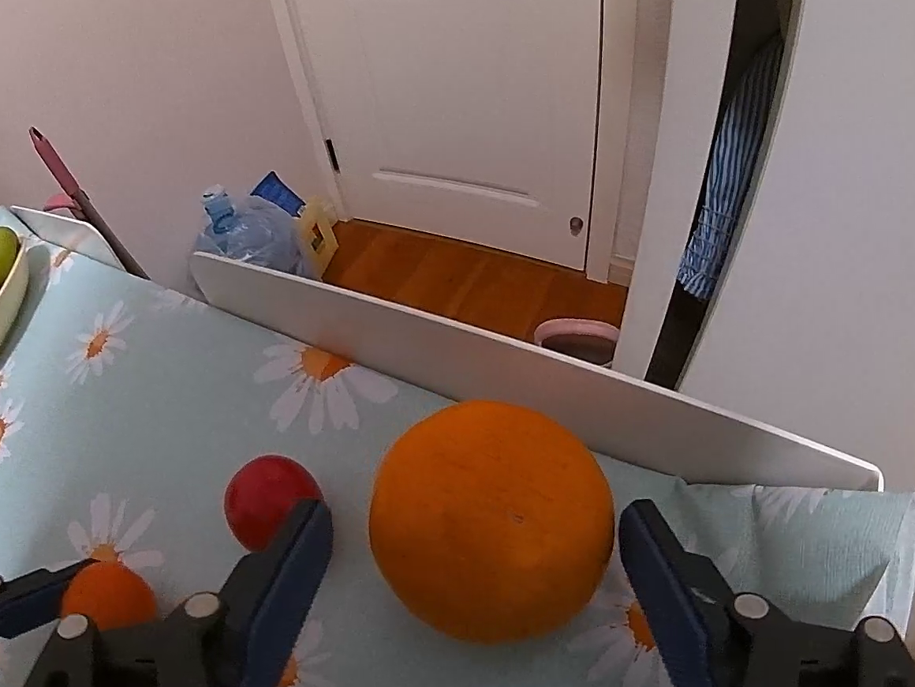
**Question:** what's the camera-frame offset from the white board seen at [471, 349] to the red fruit seen at [264, 497] (left/right, up/down, forward/back)? (Unit: millimetres)
**Answer:** left 59 mm, down 42 mm and back 13 mm

**Question:** Is the large orange seen at [489, 519] to the right of the red fruit seen at [264, 497] or to the left of it, in the image?
**Answer:** right

**Question:** If the fingers spread to 40 mm, is the large orange seen at [489, 519] too wide for them? Answer yes or no.
**Answer:** yes

**Question:** Image-space vertical direction of the white board seen at [471, 349] relative to the large orange seen at [489, 519]: up or down?
**Answer:** up

